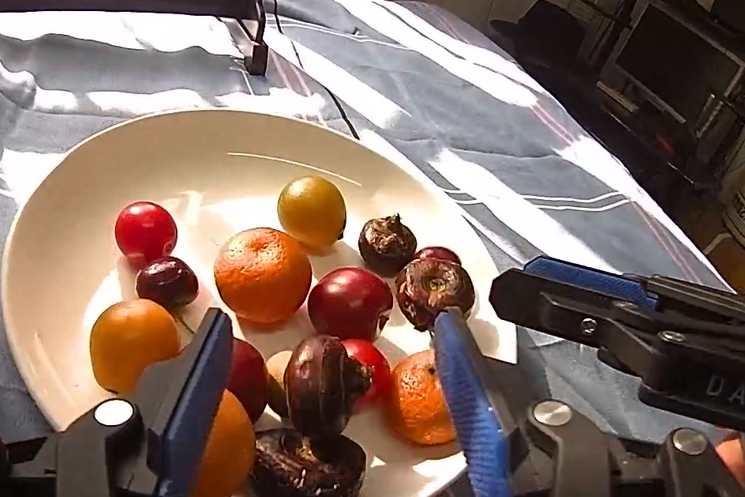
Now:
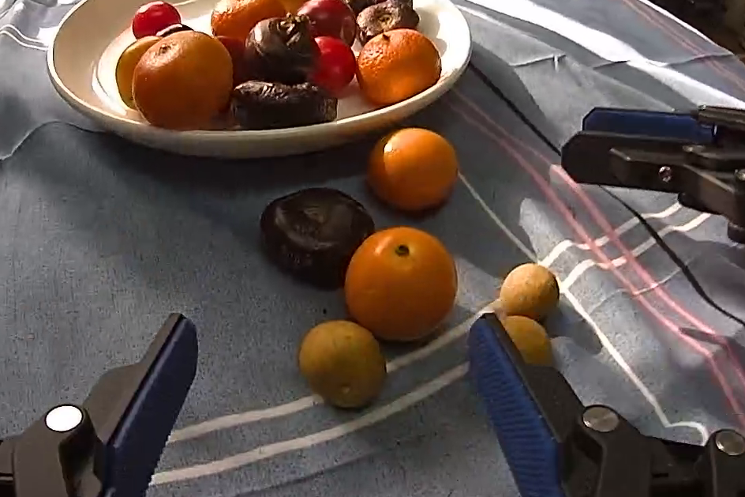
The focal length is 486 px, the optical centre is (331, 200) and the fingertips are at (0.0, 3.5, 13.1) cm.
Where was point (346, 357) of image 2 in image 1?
out of view
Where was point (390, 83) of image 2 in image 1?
[425, 432]
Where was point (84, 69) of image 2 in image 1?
[53, 268]
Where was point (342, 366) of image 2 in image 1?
out of view
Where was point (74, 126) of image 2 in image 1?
[30, 402]
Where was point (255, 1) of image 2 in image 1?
[277, 262]
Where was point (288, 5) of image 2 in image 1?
[313, 253]
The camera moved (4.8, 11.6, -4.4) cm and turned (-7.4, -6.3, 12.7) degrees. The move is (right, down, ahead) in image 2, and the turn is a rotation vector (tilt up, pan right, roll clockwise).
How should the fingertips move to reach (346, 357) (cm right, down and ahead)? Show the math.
In image 1: out of view, so can't triangulate
Depth by eye ≈ 13.7 cm
Right of the camera ≈ 0.4 cm
Down from the camera ≈ 4.6 cm
From the fingertips = (right, down, depth) - fingertips = (0.4, 4.6, 13.7) - (0.0, 3.5, 13.1) = (0.4, 1.1, 0.6) cm
Between the fingers? maybe
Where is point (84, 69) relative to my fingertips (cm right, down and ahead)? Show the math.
In image 1: (53, 268)
Lens distortion: too large to triangulate
Depth by eye ≈ 25.2 cm
Right of the camera ≈ -14.5 cm
Down from the camera ≈ -7.7 cm
From the fingertips = (right, down, depth) - fingertips = (-14.5, -7.7, 25.2) - (0.0, 3.5, 13.1) = (-14.5, -11.2, 12.1) cm
Between the fingers? no
